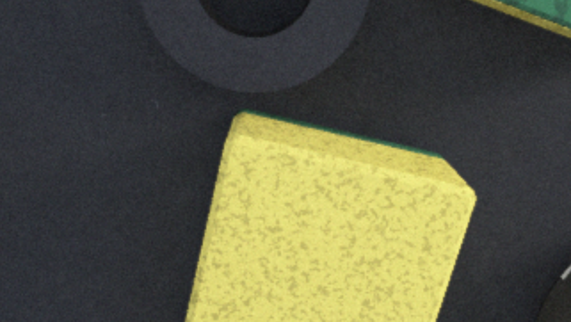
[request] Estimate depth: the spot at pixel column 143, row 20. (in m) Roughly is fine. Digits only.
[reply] 0.19
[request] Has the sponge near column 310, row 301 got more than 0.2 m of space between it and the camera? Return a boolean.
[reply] False
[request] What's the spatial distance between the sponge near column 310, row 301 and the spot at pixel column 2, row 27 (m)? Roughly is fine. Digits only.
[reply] 0.12
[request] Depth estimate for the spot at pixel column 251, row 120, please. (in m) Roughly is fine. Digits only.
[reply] 0.18
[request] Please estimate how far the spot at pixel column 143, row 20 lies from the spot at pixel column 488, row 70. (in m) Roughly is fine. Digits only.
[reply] 0.10
